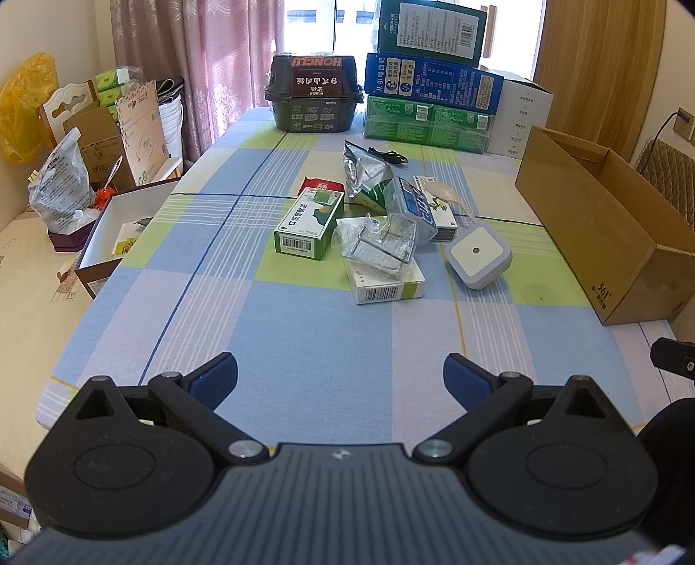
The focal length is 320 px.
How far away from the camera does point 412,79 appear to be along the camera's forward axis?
533mm

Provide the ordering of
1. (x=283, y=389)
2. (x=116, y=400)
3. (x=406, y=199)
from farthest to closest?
(x=406, y=199)
(x=283, y=389)
(x=116, y=400)

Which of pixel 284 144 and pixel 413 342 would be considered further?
pixel 284 144

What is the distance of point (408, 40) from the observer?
47.7 centimetres

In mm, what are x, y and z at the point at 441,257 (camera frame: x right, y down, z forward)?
(122, -25, 382)

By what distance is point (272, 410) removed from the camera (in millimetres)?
239

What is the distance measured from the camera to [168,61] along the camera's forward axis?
1.24 metres

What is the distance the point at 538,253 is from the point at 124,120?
4.092ft

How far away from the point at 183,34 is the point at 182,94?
33.3 centimetres

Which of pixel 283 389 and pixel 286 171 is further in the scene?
pixel 286 171

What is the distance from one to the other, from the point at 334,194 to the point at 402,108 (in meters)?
0.30

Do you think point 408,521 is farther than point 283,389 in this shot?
No

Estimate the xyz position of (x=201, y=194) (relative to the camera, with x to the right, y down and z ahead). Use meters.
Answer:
(-0.218, -0.132, 0.463)

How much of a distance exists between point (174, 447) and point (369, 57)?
2.131ft

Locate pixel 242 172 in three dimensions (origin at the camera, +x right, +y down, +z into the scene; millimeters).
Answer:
(-168, -180, 512)

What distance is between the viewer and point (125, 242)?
0.77 metres

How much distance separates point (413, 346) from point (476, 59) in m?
0.56

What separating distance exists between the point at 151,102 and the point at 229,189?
1037 millimetres

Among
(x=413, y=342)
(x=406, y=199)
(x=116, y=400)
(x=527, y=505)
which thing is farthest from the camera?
(x=406, y=199)

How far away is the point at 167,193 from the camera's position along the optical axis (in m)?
0.82

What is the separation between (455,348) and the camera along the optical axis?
28.8 centimetres

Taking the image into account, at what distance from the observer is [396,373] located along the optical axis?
0.27 m

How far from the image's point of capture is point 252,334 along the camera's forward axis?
29.1 centimetres
